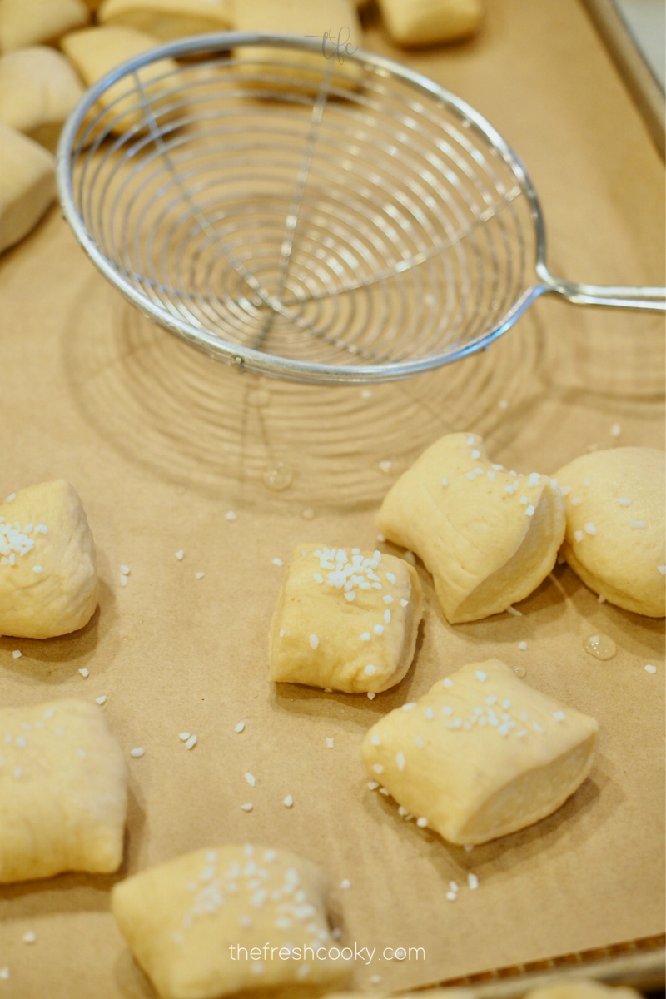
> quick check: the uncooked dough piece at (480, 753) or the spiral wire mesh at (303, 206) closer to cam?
the uncooked dough piece
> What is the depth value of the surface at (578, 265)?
~35 centimetres
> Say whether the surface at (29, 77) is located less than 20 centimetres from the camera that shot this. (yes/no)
no
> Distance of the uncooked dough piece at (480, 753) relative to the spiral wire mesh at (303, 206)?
~18 centimetres
